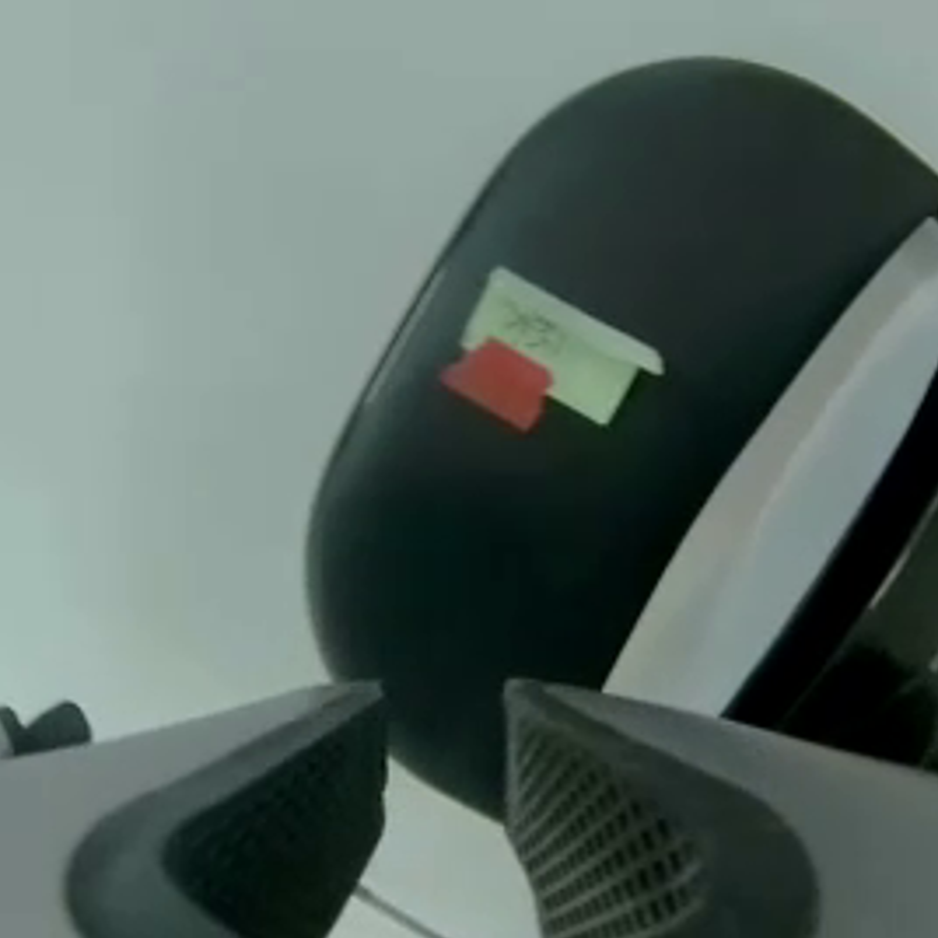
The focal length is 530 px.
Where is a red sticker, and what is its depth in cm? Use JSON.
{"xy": [505, 379], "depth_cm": 25.7}
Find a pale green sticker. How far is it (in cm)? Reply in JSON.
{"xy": [568, 344], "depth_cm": 25.2}
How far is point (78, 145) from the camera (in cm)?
30.6
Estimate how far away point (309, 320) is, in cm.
33.6
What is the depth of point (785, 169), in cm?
22.7
